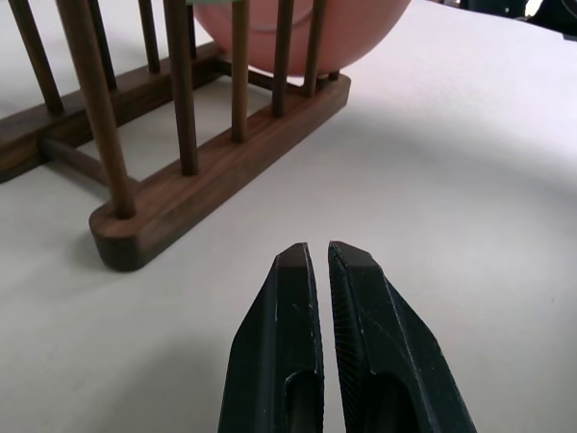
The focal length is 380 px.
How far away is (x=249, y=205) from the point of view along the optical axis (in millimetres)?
204

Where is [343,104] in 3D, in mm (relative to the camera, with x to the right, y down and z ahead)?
(42, -86, 293)

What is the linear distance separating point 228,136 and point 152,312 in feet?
0.349

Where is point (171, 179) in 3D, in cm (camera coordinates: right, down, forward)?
(-5.5, -1.7, 17.9)

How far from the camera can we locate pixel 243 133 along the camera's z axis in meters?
0.205

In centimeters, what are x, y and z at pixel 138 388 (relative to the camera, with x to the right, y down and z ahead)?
(-5.0, 5.8, 12.5)

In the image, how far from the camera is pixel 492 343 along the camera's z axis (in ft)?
0.499

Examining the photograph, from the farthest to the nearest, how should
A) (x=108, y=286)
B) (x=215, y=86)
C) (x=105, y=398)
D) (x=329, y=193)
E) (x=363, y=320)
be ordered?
(x=215, y=86) > (x=329, y=193) > (x=108, y=286) > (x=105, y=398) > (x=363, y=320)

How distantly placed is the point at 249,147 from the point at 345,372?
0.509 feet

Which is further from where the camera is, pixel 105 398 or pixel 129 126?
pixel 129 126

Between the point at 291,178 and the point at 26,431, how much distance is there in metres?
0.165

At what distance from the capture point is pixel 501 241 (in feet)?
0.648

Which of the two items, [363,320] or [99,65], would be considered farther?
[99,65]

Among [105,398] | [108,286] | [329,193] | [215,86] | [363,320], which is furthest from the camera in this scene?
[215,86]

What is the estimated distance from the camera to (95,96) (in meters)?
0.126

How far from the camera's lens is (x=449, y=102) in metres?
0.320

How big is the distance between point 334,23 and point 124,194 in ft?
0.529

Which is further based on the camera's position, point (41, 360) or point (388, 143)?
point (388, 143)

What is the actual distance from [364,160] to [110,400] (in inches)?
7.53

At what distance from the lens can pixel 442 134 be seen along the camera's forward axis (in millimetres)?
278

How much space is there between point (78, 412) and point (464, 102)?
0.337m

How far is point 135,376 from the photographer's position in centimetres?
12.7

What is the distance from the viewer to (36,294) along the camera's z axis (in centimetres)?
14.8
